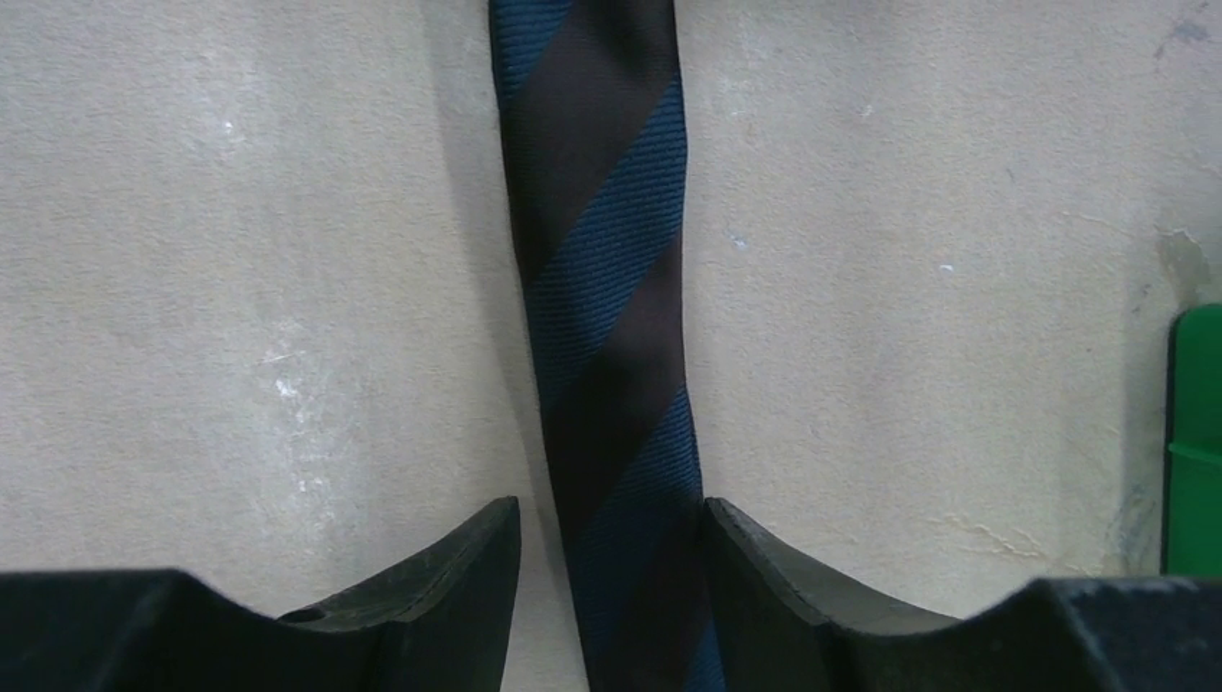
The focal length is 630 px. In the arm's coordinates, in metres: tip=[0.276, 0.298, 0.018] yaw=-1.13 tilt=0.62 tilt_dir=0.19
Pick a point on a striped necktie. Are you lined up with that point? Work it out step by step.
Striped necktie: at (582, 51)
Where the gripper would land if lowered straight down: (612, 507)
Error right in the image ≈ -0.007 m
Error up in the image ≈ 0.098 m
Image right, in the arm's axes = (cos(yaw), sin(yaw)) = (cos(-1.13), sin(-1.13)) = (0.427, -0.904)
Image up, in the arm's axes = (-sin(yaw), cos(yaw)) = (0.904, 0.427)
Move = error right × image right + error up × image up = -0.007 × (0.427, -0.904) + 0.098 × (0.904, 0.427) = (0.086, 0.048) m
Target = tip + move = (0.276, 0.298) + (0.086, 0.048) = (0.362, 0.346) m
Distance to move = √(0.086² + 0.048²) = 0.098 m
Lined up (within 0.02 m)? 0.098 ≥ 0.02, so no
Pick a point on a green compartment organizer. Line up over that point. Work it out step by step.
Green compartment organizer: at (1193, 397)
Where the gripper would land if lowered straight down: (612, 507)
Error right in the image ≈ 0.164 m
Error up in the image ≈ 0.020 m
Image right, in the arm's axes = (cos(yaw), sin(yaw)) = (cos(-1.13), sin(-1.13)) = (0.427, -0.904)
Image up, in the arm's axes = (-sin(yaw), cos(yaw)) = (0.904, 0.427)
Move = error right × image right + error up × image up = 0.164 × (0.427, -0.904) + 0.020 × (0.904, 0.427) = (0.088, -0.140) m
Target = tip + move = (0.276, 0.298) + (0.088, -0.140) = (0.364, 0.158) m
Distance to move = √(0.088² + (-0.140)²) = 0.165 m
Lined up before the move (within 0.02 m)? 0.165 ≥ 0.02, so no
